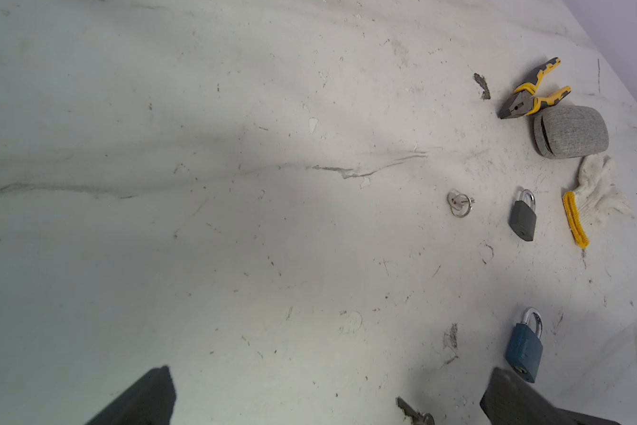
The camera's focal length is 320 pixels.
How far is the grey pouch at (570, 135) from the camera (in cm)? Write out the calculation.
True span ≈ 5.8 cm
Edge pixels: (567, 104), (573, 156)
Span in the image = √((573 - 567)² + (156 - 104)²) = 52 px
Distance from the camera = focal length × true span / span in the image = 320 × 5.8 / 52 = 35.7 cm
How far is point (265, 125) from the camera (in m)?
0.204
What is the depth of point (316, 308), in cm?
20.3
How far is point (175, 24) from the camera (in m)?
0.184
